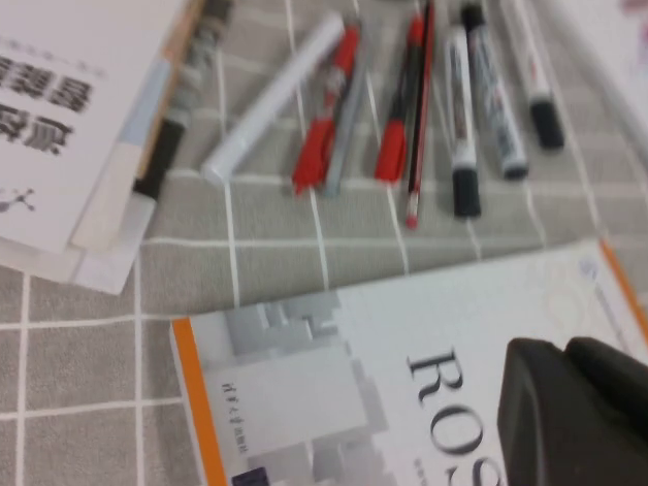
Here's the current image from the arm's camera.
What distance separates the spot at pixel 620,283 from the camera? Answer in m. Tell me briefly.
Roughly 0.375 m from the viewpoint.
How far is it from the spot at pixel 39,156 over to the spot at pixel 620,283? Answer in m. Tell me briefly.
approx 0.325 m
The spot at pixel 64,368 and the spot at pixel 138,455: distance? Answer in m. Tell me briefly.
Around 0.050 m.
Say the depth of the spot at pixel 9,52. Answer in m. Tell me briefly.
I'd say 0.314 m.
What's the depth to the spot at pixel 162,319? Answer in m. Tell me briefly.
0.295 m or so.
